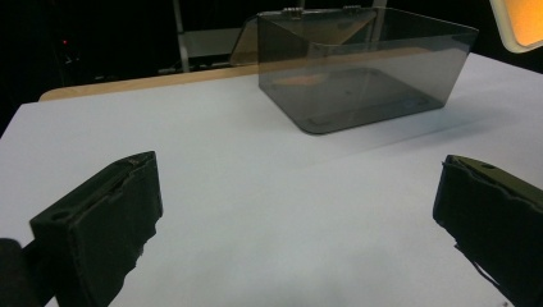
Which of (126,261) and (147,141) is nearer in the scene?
(126,261)

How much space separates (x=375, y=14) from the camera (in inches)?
17.42

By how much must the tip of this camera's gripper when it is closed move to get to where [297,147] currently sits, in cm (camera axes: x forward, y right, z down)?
(18.0, 1.8, -1.4)

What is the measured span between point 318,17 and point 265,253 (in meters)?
0.355

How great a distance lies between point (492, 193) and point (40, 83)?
1495 millimetres

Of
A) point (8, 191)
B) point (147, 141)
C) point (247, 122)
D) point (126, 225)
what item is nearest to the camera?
point (126, 225)

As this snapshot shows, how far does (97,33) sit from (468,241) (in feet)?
6.086

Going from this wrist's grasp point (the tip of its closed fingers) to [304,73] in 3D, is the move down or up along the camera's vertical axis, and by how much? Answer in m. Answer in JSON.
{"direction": "up", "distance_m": 0.089}

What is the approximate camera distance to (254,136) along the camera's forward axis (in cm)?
30.9

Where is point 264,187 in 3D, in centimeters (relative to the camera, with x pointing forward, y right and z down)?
(24.3, -0.6, 2.9)

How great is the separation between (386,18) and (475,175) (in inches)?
17.87

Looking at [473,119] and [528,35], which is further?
[473,119]

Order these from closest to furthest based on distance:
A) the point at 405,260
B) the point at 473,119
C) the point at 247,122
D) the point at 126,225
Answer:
the point at 126,225 < the point at 405,260 < the point at 247,122 < the point at 473,119

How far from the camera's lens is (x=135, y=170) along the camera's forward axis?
0.076 metres

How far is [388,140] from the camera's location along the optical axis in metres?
0.310

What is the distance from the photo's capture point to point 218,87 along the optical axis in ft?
1.348

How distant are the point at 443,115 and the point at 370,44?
16.9 centimetres

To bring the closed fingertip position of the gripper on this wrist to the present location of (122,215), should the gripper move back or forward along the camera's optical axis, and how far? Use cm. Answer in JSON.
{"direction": "back", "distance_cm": 4.6}

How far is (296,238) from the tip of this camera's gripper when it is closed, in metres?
0.103

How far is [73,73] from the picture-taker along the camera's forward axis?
1.420 metres

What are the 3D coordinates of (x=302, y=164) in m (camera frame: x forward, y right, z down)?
(0.271, 0.030, 0.010)

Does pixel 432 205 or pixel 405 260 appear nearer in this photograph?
pixel 405 260

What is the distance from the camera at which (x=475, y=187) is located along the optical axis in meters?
0.067

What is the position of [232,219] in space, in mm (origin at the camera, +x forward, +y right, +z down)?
(214, -30, 50)

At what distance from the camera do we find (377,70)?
291mm

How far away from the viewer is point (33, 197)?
0.226 metres

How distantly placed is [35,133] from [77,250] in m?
0.330
